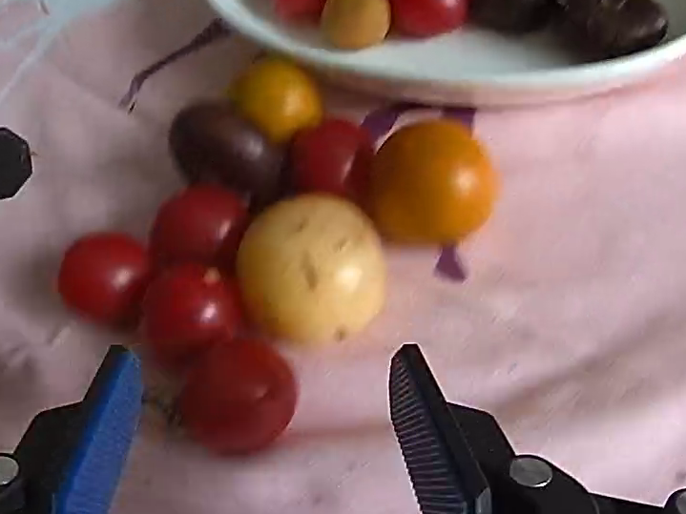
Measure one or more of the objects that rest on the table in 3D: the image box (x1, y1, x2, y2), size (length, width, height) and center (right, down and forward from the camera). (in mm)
yellow potato: [237, 195, 386, 344], [38, 35, 29], [-8, 8, 162] mm

